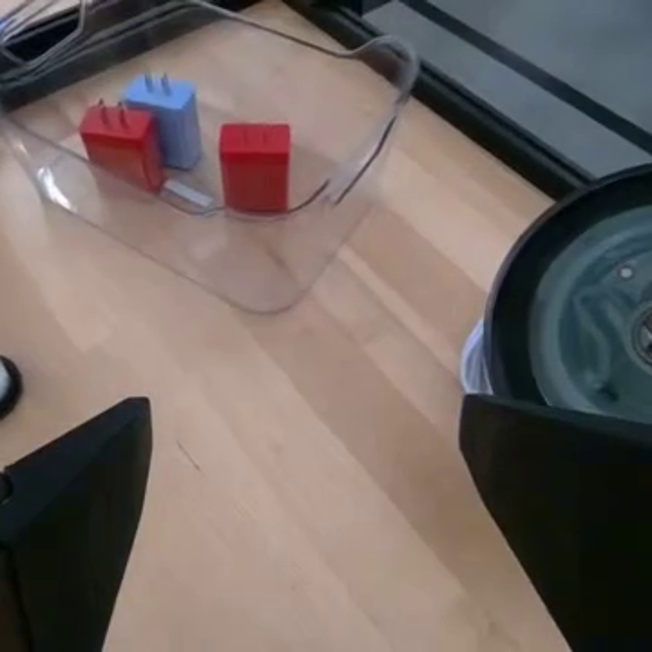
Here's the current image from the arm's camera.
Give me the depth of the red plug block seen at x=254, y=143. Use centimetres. 37.6cm
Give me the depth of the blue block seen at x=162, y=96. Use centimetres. 40.4cm
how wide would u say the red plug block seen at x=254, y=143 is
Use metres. 0.044m
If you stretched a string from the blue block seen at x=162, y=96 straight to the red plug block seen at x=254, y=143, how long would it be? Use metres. 0.081m
